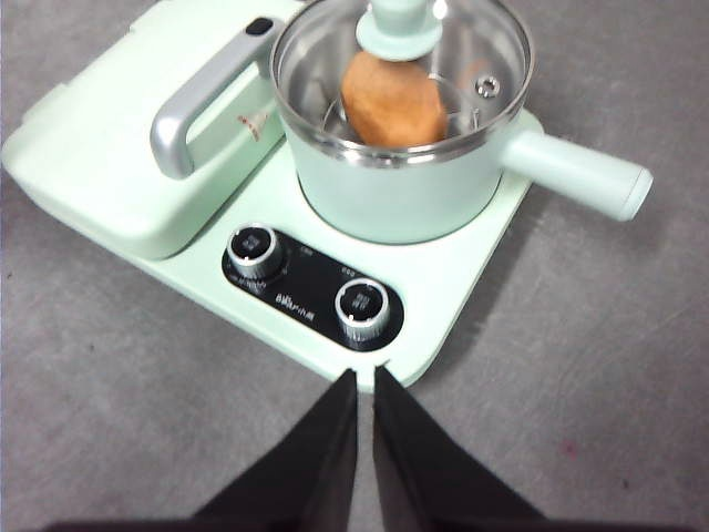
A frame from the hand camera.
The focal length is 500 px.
Locate a potato and estimate the distance from the camera (cm). If something is missing from the image, reply none.
(393, 100), 30 cm

camera to the knobs near (362, 305) distance pls
No need to be exact. If something is missing from the image, reply none.
30 cm

I'd like the distance from the camera to the surface at (150, 251). No need to be exact.
34 cm

Please report the distance between the lens and the surface at (679, 232). No need to be exact.
40 cm

